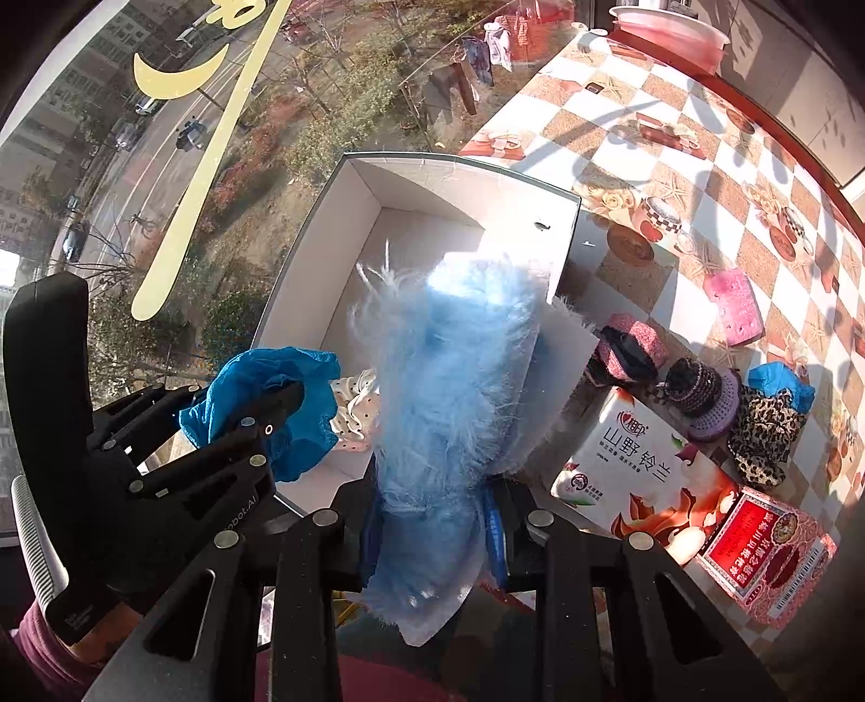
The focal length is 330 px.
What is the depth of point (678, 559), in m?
0.179
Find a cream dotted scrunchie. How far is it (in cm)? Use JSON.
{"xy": [354, 410], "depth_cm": 26.2}
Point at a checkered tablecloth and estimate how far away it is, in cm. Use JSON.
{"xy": [675, 179], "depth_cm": 25.6}
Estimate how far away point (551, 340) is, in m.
0.097
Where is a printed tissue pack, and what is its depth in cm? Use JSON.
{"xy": [643, 476], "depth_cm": 19.5}
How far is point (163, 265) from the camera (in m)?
0.217
